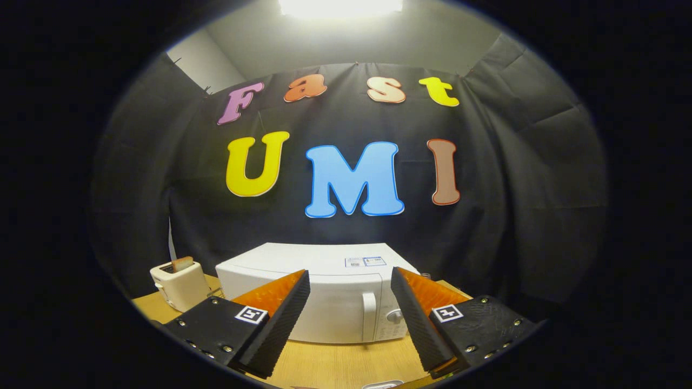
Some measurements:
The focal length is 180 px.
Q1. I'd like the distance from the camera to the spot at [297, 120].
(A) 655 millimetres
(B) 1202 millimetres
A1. (A) 655 millimetres

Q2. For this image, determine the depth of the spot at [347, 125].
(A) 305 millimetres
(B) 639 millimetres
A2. (B) 639 millimetres

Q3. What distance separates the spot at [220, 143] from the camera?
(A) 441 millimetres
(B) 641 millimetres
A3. (B) 641 millimetres

